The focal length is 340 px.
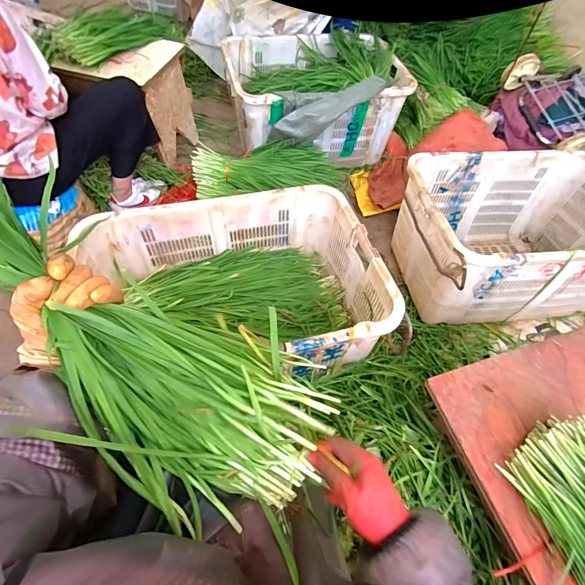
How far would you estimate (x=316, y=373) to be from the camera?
2.541 ft

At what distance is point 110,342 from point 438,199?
122.4 cm

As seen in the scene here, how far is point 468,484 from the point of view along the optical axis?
1.975 feet

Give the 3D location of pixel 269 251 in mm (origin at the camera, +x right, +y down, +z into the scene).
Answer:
(-70, -125, 1049)

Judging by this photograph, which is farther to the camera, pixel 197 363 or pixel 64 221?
pixel 64 221

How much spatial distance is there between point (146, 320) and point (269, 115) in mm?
1107

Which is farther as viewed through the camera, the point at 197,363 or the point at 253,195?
the point at 253,195

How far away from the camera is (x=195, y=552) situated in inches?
12.16

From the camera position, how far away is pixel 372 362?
841mm

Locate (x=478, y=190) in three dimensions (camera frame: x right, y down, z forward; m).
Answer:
(0.680, -0.371, 1.245)

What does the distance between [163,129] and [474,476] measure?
1.408m

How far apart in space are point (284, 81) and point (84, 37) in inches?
28.39

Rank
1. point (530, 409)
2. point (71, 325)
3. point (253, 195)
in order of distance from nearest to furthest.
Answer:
point (71, 325) < point (530, 409) < point (253, 195)

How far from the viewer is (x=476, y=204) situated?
4.248 feet

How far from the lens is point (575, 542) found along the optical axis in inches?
17.89

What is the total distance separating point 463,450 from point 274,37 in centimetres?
167.2

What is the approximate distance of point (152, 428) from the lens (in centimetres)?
35.2

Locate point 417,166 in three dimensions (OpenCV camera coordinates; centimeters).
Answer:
(39.5, -39.8, 107.9)

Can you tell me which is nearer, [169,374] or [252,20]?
[169,374]

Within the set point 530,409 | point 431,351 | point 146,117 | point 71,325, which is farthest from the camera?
point 146,117

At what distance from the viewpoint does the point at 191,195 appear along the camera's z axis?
1152mm

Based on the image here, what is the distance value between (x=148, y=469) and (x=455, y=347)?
94.1cm

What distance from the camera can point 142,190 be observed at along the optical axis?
1.271 meters
